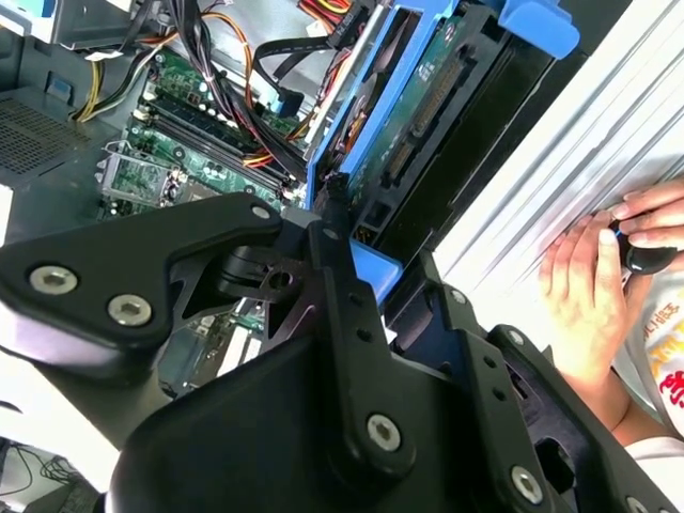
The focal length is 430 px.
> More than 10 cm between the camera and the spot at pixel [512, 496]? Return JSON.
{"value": false}
